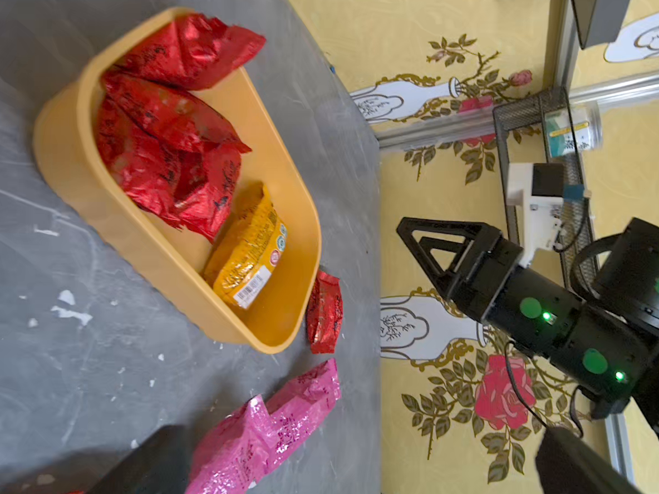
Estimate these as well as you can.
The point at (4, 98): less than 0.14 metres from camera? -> Nope.
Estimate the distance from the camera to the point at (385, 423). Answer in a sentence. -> The z-distance from the camera to the point at (385, 423) is 0.785 metres.
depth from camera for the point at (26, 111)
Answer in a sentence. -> The distance between the lens and the point at (26, 111) is 0.232 metres.
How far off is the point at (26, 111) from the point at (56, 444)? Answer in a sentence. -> The point at (56, 444) and the point at (26, 111) are 0.184 metres apart.
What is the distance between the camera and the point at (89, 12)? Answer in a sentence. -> From where the picture was taken, the point at (89, 12) is about 0.272 metres away.
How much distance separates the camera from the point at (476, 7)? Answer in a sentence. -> Looking through the camera, the point at (476, 7) is about 0.566 metres away.
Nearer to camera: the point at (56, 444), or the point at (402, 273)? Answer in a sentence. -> Of the point at (56, 444) and the point at (402, 273), nearest the camera position is the point at (56, 444).
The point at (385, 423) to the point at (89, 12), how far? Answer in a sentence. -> The distance of the point at (385, 423) from the point at (89, 12) is about 0.772 metres.
